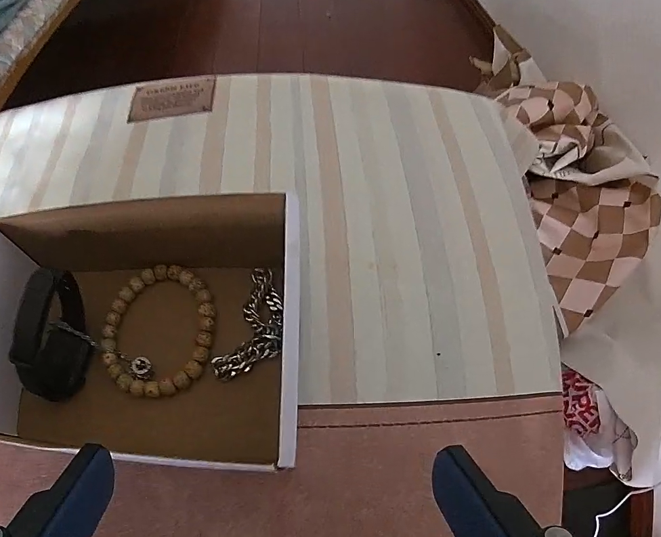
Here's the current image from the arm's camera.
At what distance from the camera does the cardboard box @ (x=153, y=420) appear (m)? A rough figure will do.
About 0.20 metres.
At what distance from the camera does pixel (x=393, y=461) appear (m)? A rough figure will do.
About 0.20 metres.
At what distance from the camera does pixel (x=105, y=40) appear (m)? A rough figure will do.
About 1.15 metres.
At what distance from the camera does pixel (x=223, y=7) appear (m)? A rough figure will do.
About 1.23 metres.
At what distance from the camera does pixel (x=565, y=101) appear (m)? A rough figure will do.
About 0.59 metres.
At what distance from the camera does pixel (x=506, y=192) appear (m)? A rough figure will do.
About 0.29 metres.
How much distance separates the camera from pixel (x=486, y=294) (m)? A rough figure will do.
0.25 metres.
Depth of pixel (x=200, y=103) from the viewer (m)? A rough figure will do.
Looks like 0.32 metres.
